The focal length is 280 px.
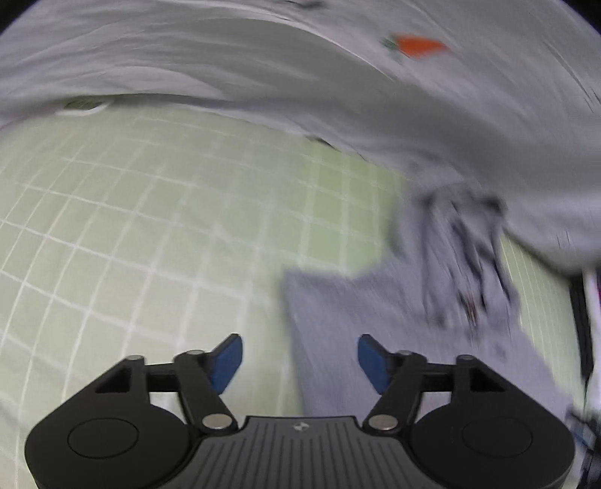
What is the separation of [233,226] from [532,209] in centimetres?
50.1

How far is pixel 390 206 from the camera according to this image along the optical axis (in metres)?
0.287

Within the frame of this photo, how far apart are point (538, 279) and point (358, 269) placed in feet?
1.320

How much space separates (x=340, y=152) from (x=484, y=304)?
9.30 inches

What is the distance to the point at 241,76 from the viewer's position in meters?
0.268

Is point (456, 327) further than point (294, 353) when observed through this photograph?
Yes

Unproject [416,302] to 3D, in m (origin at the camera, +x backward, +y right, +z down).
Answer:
(-0.215, 0.095, 0.029)

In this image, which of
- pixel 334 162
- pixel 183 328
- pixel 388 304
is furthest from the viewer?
pixel 334 162

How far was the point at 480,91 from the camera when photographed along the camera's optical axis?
23.7cm

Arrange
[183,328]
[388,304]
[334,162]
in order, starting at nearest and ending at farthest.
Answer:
1. [183,328]
2. [388,304]
3. [334,162]

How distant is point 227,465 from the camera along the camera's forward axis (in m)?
0.044

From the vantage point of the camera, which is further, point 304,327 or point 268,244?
point 268,244

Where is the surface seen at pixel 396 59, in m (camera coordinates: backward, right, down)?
(-0.232, 0.106, -0.232)

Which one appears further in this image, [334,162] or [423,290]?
[334,162]

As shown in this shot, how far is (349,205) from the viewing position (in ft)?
0.877

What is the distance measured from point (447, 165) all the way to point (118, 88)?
0.437 m

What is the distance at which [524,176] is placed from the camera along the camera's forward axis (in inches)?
13.07

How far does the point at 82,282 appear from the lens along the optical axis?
0.505 feet

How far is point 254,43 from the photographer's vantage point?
230 millimetres

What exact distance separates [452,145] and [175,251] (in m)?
0.368

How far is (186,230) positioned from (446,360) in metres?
0.234

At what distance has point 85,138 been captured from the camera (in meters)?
0.205

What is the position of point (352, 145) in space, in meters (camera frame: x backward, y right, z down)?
(-0.323, 0.064, -0.154)
